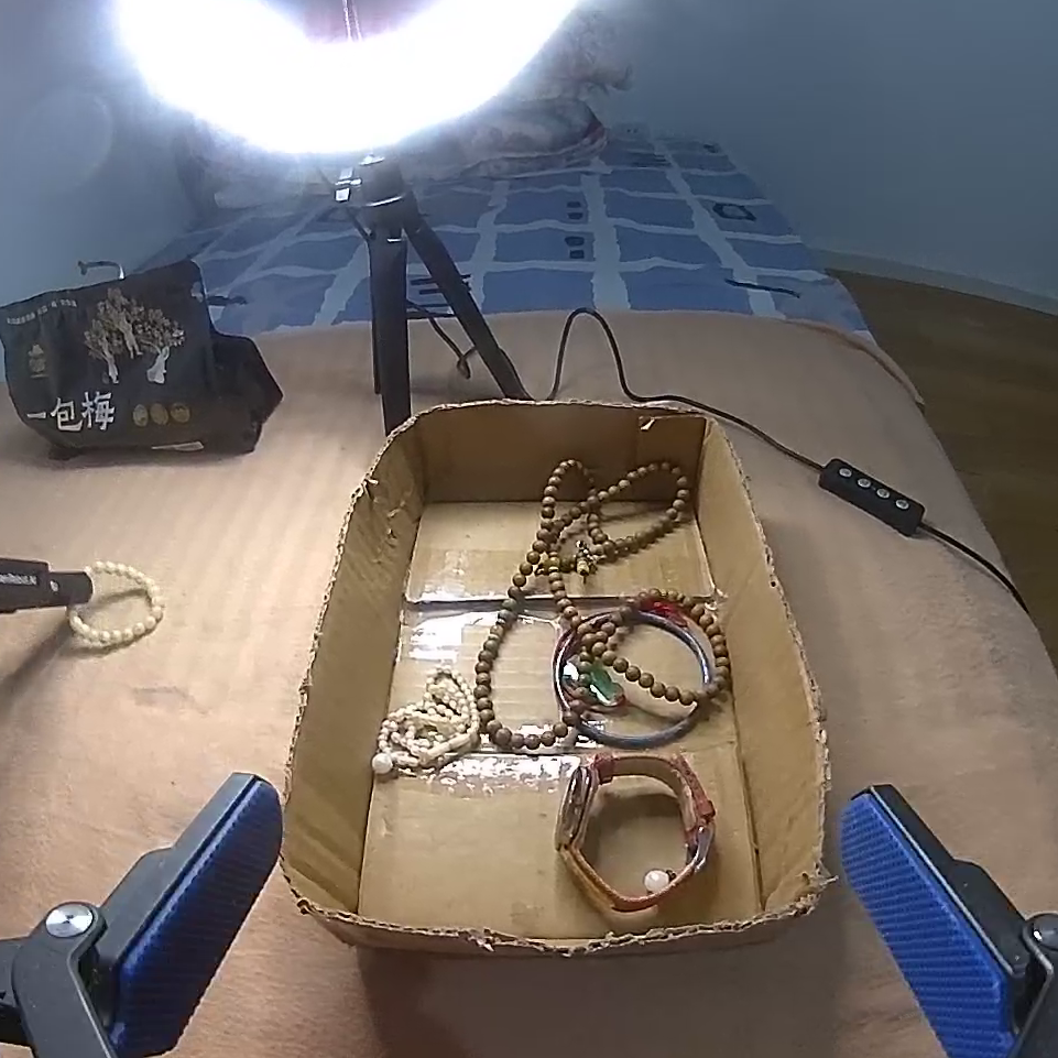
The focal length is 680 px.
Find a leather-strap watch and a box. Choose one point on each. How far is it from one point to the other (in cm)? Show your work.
Leather-strap watch: pixel (601, 770), depth ≈ 24.6 cm
Box: pixel (442, 859), depth ≈ 24.4 cm
Gap in the image plane ≈ 7.1 cm
Depth gap = 24.6 - 24.4 = 0.2 cm
Total distance = √(gap in the image plane² + depth gap²) = √(7.1² + 0.2²) = 7.1 cm
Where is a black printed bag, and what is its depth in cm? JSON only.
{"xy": [123, 362], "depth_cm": 39.7}
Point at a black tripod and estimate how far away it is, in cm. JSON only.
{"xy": [374, 188], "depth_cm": 32.7}
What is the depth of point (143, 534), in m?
0.386
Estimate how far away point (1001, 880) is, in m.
0.229
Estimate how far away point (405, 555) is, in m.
0.347
